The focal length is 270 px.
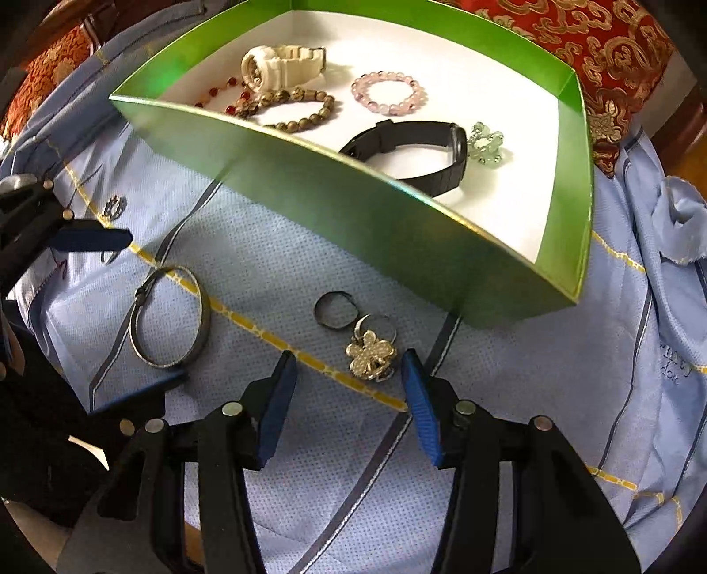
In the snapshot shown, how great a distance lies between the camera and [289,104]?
16.8 centimetres

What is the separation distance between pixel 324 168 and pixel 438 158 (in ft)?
0.356

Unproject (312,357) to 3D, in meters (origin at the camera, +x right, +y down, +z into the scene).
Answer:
(-0.018, 0.034, 0.127)

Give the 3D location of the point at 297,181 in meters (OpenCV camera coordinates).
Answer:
(-0.019, -0.040, 0.095)

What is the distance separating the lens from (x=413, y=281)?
12.2 centimetres

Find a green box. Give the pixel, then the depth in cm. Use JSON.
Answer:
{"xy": [353, 207], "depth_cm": 9.1}

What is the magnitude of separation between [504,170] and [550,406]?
0.152 metres

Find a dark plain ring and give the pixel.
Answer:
(335, 311)

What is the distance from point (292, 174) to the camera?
91 millimetres

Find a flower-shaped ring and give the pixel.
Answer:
[369, 353]

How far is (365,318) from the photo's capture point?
13.1 centimetres

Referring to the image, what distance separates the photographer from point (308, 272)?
137mm

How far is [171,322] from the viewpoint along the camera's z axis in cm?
12.9

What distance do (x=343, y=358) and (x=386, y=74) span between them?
0.706 feet

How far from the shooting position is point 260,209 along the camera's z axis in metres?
0.146

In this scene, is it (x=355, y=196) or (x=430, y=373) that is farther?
(x=430, y=373)

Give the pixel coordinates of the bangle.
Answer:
[203,318]

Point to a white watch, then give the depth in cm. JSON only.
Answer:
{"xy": [278, 66], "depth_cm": 14.1}

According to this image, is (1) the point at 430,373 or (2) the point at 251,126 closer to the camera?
(2) the point at 251,126

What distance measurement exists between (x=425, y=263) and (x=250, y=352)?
3.65 inches

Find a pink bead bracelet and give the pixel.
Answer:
(389, 92)

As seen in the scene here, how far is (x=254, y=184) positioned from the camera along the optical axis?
12.1 centimetres

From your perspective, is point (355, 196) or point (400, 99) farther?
point (400, 99)
